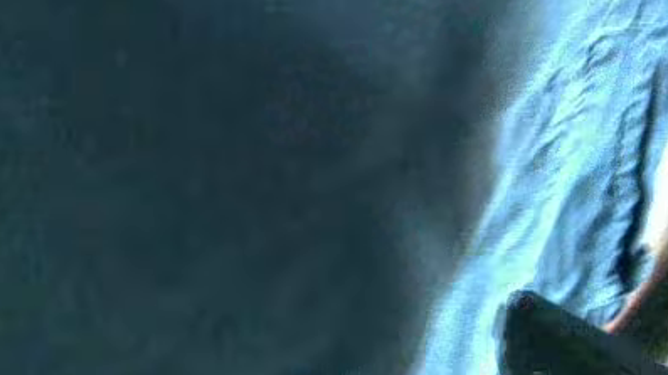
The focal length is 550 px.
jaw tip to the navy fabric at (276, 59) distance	0.046 meters
